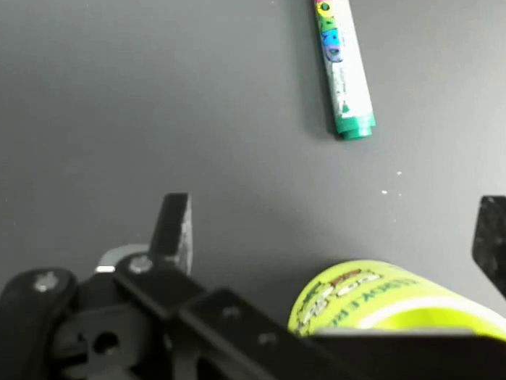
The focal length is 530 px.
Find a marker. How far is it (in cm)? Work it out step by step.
Location: (339, 48)
Edge pixels: (318, 30), (354, 23)
Span in the image = √((354 - 318)² + (30 - 23)²) = 37 px
Physical span ≈ 1.9 cm
Depth = focal length · physical span / span in the image = 530 · 1.9 / 37 = 27.2 cm
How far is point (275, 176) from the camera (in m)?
0.28
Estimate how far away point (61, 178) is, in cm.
28.4
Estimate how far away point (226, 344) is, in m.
0.08
